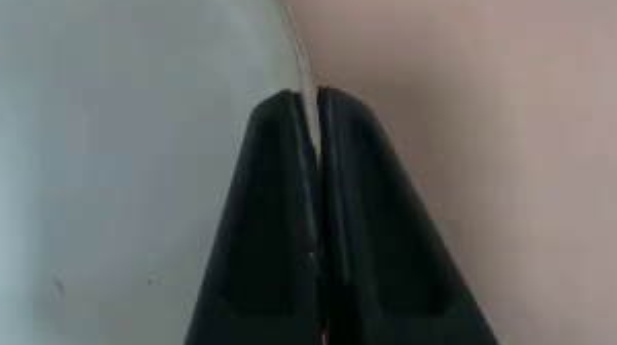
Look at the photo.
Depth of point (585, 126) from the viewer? 17.0 centimeters
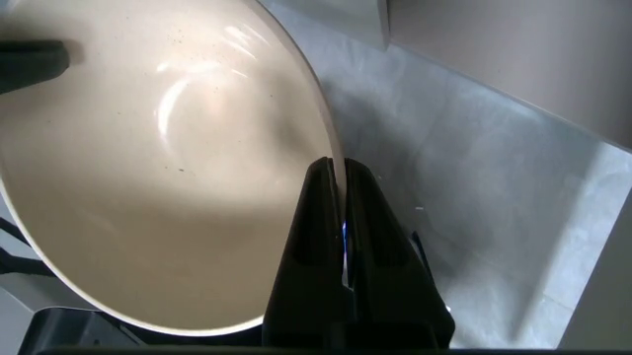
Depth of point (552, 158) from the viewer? 55.5 centimeters
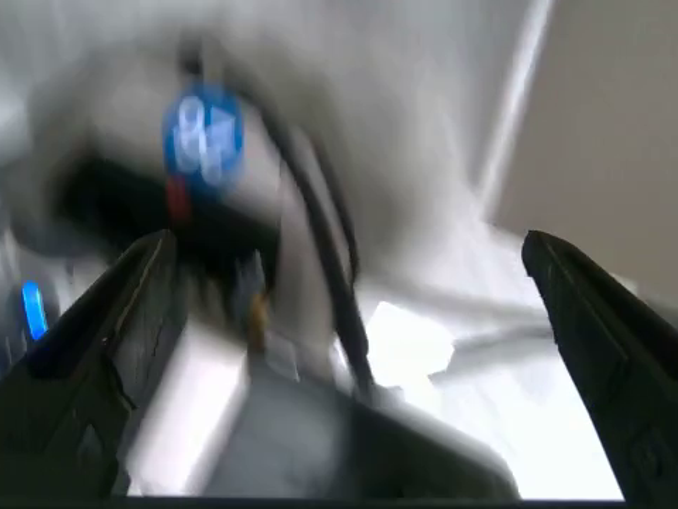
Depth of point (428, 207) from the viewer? 77.0 centimeters
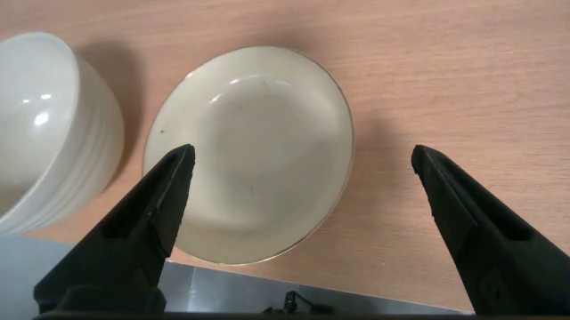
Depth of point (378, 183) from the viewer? 18.6 centimeters
